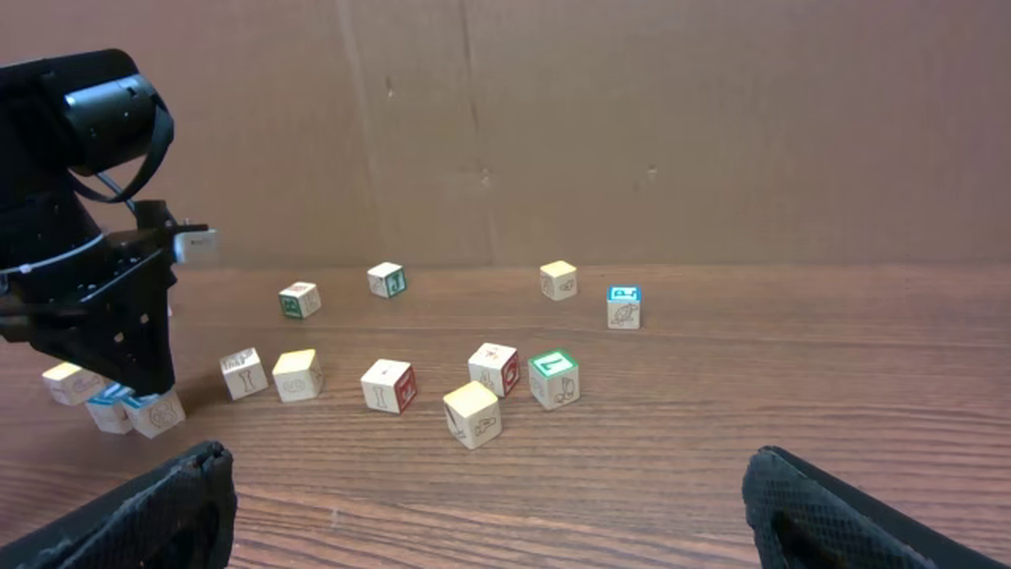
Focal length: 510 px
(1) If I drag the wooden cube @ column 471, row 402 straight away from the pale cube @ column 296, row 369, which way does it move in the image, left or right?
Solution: right
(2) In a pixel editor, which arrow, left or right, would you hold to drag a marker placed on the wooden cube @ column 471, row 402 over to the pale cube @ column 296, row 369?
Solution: left
